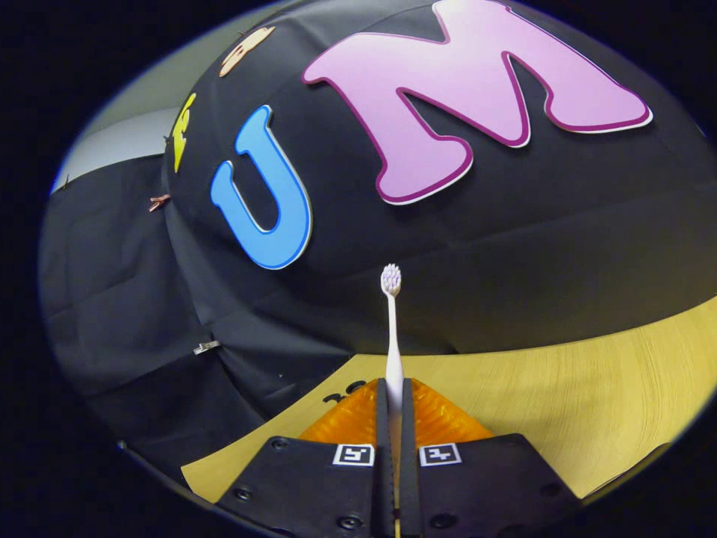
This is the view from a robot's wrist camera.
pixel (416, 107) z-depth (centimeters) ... 19.5
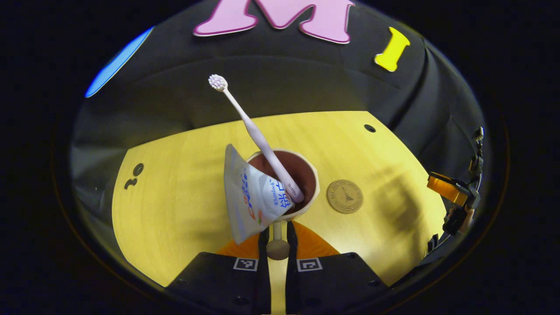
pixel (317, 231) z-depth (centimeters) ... 22.0
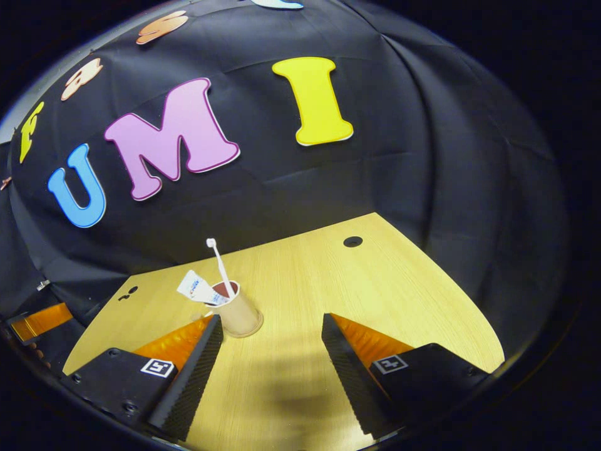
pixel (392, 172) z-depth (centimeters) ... 55.3
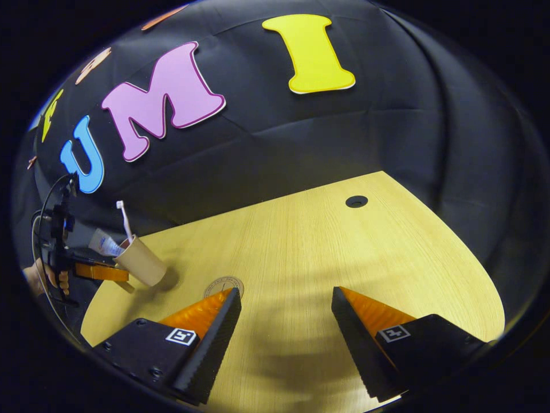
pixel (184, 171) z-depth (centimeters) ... 47.2
